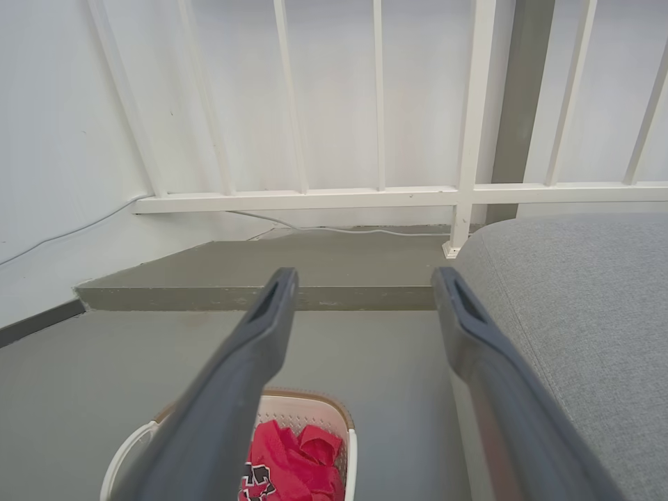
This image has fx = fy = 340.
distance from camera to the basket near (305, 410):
48 cm
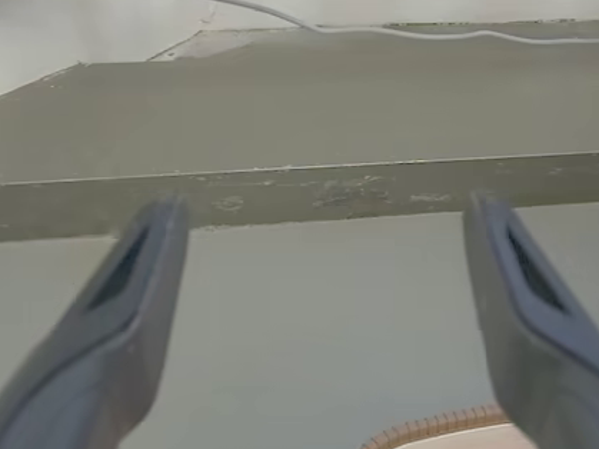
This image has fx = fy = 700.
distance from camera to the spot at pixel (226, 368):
62 cm
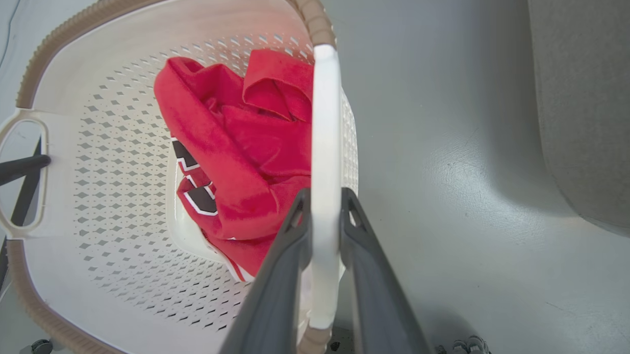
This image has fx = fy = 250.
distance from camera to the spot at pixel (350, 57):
35 cm
